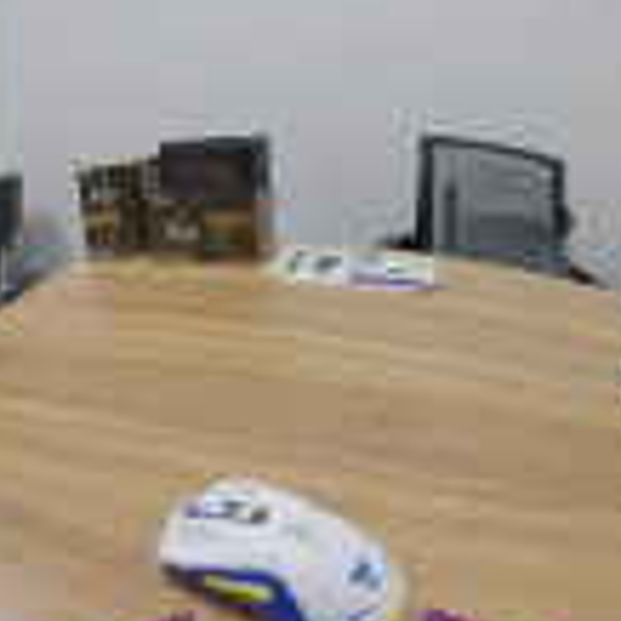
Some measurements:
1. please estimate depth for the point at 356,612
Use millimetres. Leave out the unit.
181
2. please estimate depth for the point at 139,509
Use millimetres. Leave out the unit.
255
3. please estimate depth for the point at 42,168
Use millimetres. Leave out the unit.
2049
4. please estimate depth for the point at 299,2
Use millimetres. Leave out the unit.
1586
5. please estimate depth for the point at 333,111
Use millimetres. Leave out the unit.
1722
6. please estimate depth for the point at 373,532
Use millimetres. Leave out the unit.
244
